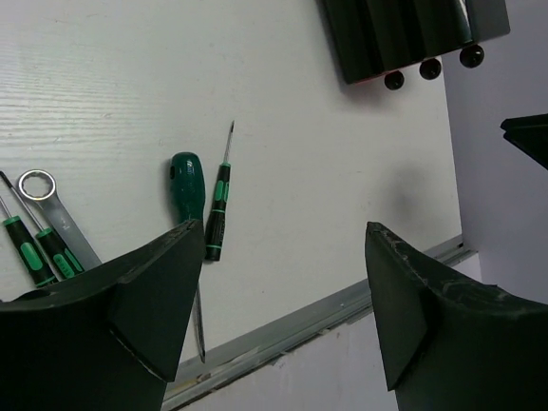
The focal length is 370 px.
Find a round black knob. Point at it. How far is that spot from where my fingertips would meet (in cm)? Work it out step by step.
Where the fingertips would meet: at (283, 228), depth ≈ 14.9 cm
Round black knob: at (476, 59), depth ≈ 48.8 cm
Forward = object depth - fingertip depth = 48.8 - 14.9 = 33.9 cm
Right of the fingertips ≈ 24.2 cm
Down from the fingertips ≈ -18.4 cm
Straight-line distance = sqrt(forward^2 + right^2 + down^2) = sqrt(33.9^2 + 24.2^2 + (-18.4)^2) = 45.5 cm
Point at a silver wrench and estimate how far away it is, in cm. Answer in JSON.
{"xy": [55, 213], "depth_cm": 27.4}
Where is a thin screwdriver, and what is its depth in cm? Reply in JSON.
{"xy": [43, 277], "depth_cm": 26.0}
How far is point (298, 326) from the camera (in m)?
0.446
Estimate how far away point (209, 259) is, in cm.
35.4
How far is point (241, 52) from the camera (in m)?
0.413
